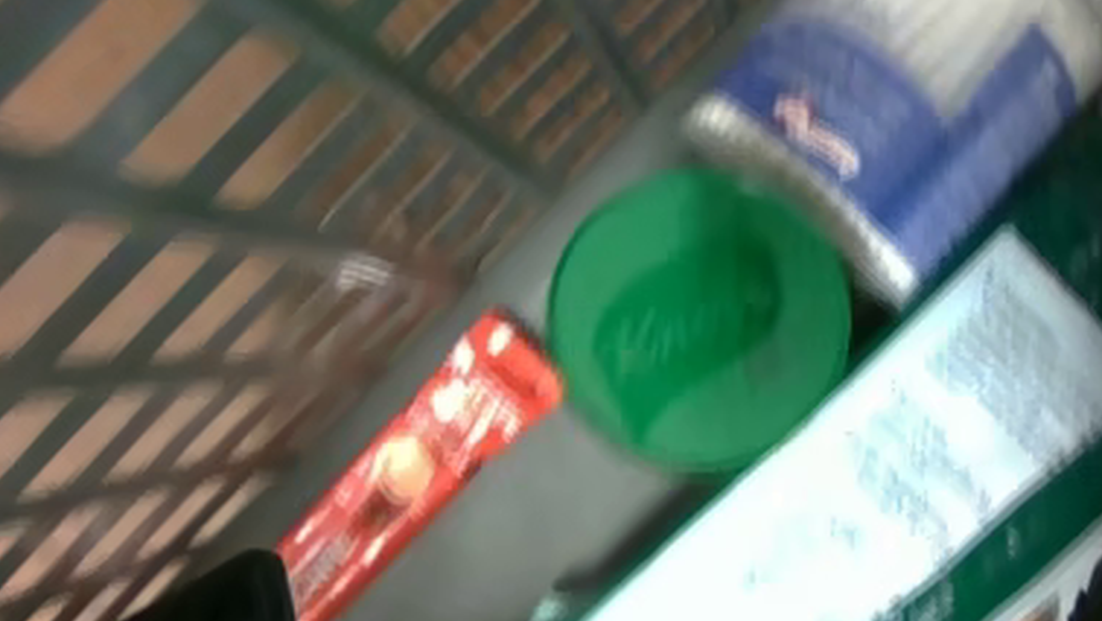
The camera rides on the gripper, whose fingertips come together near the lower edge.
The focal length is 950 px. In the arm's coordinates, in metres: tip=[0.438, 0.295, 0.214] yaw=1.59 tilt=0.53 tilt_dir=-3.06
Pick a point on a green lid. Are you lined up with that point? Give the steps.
Green lid: at (698, 327)
Spot straight below the gripper: (688, 459)
Gap right in the image ~ 0.002 m
Gap up in the image ~ 0.029 m
Image right, in the arm's axes = (cos(yaw), sin(yaw)) = (cos(1.59), sin(1.59)) = (-0.019, 1.000)
Image up, in the arm's axes = (-sin(yaw), cos(yaw)) = (-1.000, -0.019)
Move = gap right * image right + gap up * image up = 0.002 * (-0.019, 1.000) + 0.029 * (-1.000, -0.019) = (-0.029, 0.001) m
Goal = tip + move = (0.438, 0.295) + (-0.029, 0.001) = (0.409, 0.296) m
Distance to move = sqrt((-0.029)**2 + 0.001**2) = 0.029 m
Lined up (within 0.02 m)? 0.029 >= 0.02, so no
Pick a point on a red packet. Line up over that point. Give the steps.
Red packet: at (488, 395)
Spot straight below the gripper: (688, 459)
Gap right in the image ~ -0.062 m
Gap up in the image ~ 0.009 m
Image right, in the arm's axes = (cos(yaw), sin(yaw)) = (cos(1.59), sin(1.59)) = (-0.019, 1.000)
Image up, in the arm's axes = (-sin(yaw), cos(yaw)) = (-1.000, -0.019)
Move = gap right * image right + gap up * image up = -0.062 * (-0.019, 1.000) + 0.009 * (-1.000, -0.019) = (-0.008, -0.062) m
Goal = tip + move = (0.438, 0.295) + (-0.008, -0.062) = (0.430, 0.233) m
Distance to move = sqrt((-0.008)**2 + (-0.062)**2) = 0.063 m
Lined up before the move (within 0.02 m)? 0.063 >= 0.02, so no
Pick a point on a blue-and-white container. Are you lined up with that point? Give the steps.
Blue-and-white container: at (916, 68)
Spot straight below the gripper: (688, 459)
Gap right in the image ~ 0.050 m
Gap up in the image ~ 0.087 m
Image right, in the arm's axes = (cos(yaw), sin(yaw)) = (cos(1.59), sin(1.59)) = (-0.019, 1.000)
Image up, in the arm's axes = (-sin(yaw), cos(yaw)) = (-1.000, -0.019)
Move = gap right * image right + gap up * image up = 0.050 * (-0.019, 1.000) + 0.087 * (-1.000, -0.019) = (-0.088, 0.048) m
Goal = tip + move = (0.438, 0.295) + (-0.088, 0.048) = (0.350, 0.343) m
Distance to move = sqrt((-0.088)**2 + 0.048**2) = 0.100 m
Lined up (within 0.02 m)? 0.100 >= 0.02, so no
